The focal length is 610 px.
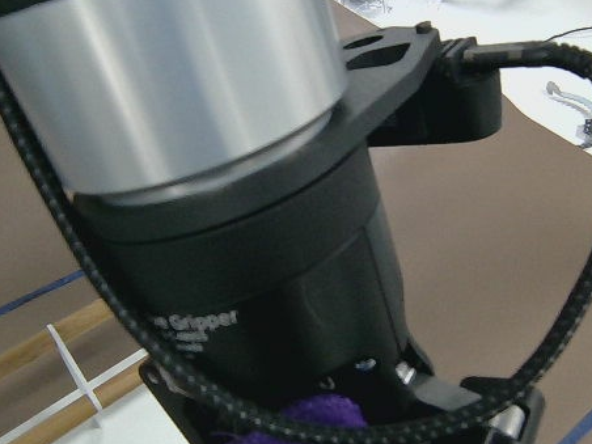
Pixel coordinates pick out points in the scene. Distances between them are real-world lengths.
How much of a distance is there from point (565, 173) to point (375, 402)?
63.7 centimetres

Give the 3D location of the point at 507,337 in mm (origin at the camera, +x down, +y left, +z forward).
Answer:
(106, -195, 555)

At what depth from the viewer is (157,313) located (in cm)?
14.5

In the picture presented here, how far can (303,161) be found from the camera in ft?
0.428

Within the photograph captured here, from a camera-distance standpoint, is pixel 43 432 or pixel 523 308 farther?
pixel 523 308

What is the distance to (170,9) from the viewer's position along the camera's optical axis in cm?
11.2

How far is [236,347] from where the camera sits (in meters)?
0.145

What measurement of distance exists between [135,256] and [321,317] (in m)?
0.046

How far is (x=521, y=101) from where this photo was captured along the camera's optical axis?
0.995 metres

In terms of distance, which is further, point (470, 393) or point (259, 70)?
point (470, 393)

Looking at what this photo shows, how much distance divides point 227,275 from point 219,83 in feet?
0.140

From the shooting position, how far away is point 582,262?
615 mm

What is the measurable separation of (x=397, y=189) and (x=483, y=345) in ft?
0.715

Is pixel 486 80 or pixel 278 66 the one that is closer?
pixel 278 66

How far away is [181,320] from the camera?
144mm

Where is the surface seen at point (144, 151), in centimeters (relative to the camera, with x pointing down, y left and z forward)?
(-1.4, 3.0, 12.2)

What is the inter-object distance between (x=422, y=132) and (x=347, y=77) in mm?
62

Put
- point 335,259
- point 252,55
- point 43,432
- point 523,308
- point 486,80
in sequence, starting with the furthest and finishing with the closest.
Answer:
point 523,308 > point 43,432 > point 486,80 > point 335,259 > point 252,55

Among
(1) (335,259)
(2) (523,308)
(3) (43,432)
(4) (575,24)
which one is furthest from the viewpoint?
(4) (575,24)

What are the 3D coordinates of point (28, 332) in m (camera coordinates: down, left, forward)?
(0.103, 0.249, 0.573)

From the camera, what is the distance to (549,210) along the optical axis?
2.195 ft

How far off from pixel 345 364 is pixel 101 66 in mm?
91

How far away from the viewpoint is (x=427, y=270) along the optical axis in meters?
0.612
